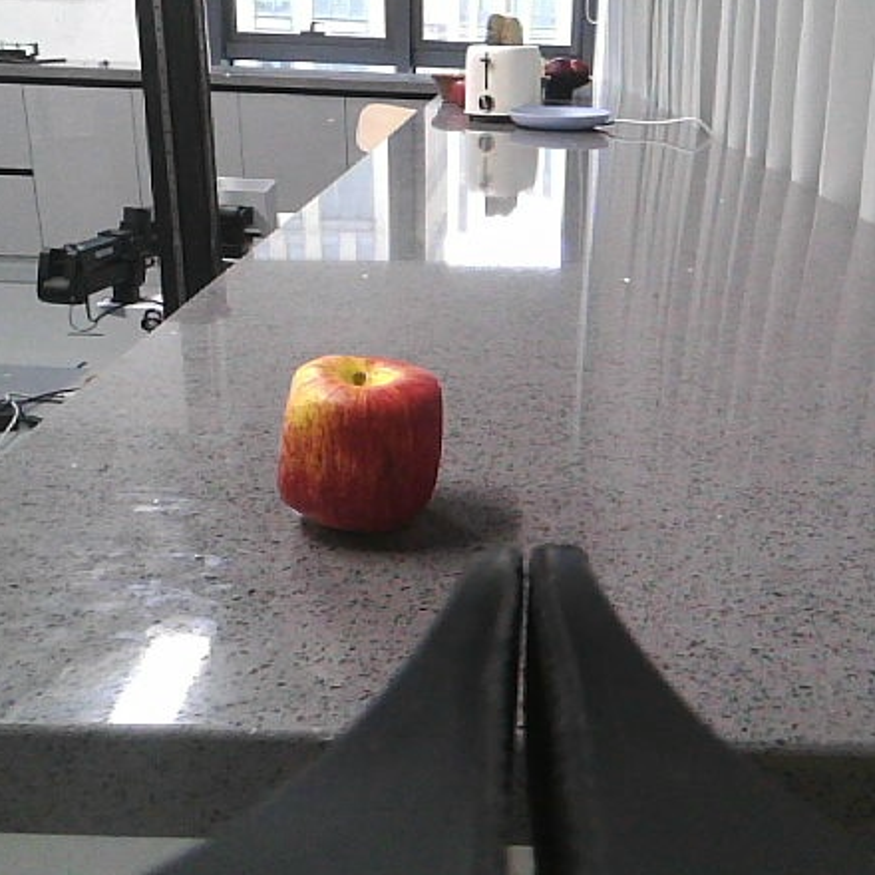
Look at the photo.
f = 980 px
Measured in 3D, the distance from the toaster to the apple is 194 cm.
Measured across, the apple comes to 6 cm.
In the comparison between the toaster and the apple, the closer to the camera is the apple.
